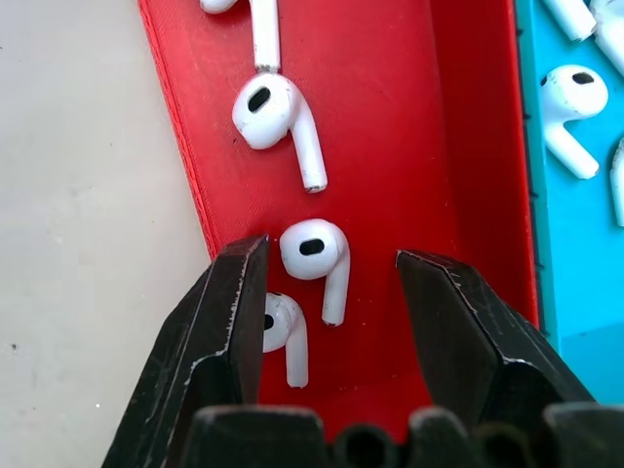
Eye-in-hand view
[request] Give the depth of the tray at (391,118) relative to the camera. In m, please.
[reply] The depth of the tray at (391,118) is 0.110 m.
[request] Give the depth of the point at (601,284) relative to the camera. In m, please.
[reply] The depth of the point at (601,284) is 0.127 m.
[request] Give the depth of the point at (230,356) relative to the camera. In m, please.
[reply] The depth of the point at (230,356) is 0.061 m.
